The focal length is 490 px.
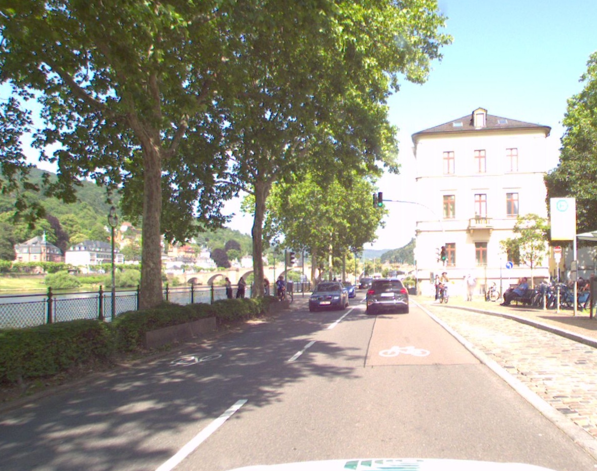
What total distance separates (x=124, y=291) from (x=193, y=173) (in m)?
7.45

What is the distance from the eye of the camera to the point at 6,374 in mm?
7968

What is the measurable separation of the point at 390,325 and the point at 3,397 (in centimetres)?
1006

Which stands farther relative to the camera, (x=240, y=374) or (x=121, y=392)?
(x=240, y=374)

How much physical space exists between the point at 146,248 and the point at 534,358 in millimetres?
10540

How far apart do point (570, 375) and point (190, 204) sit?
23.4m

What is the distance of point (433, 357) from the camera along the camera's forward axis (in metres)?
8.78

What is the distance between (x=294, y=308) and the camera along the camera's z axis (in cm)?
2798

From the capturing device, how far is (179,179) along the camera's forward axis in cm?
2673

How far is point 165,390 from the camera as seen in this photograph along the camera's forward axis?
7.43 meters

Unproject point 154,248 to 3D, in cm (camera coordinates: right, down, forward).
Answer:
(-381, 40, 1438)

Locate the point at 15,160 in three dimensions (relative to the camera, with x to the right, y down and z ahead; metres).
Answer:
(-8.50, -2.22, 17.10)

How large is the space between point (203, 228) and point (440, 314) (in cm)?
1534

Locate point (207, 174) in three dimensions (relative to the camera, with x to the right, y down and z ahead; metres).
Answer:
(-3.61, -2.48, 21.93)

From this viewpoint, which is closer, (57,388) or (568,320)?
(57,388)

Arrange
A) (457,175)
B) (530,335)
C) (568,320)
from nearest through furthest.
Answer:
(530,335) → (568,320) → (457,175)

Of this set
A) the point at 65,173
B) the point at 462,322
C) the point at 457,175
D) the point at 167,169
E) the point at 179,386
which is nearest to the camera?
the point at 179,386

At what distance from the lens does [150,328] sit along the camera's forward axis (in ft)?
40.9

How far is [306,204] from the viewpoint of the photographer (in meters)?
45.6

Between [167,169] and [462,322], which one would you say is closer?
[462,322]

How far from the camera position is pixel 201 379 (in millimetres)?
8128

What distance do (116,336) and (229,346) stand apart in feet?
8.69

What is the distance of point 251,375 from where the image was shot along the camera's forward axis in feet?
26.6
